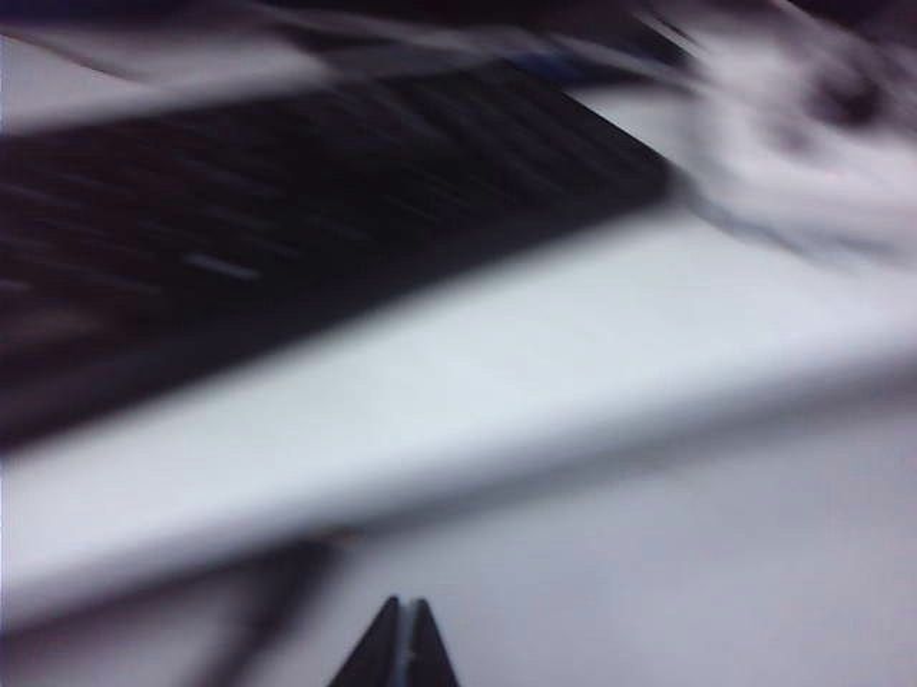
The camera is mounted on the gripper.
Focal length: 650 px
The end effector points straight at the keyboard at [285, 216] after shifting 2 inches to the left and 0 inches up.
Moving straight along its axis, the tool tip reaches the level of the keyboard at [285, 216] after 6 inches.
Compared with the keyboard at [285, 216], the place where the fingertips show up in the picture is lower.
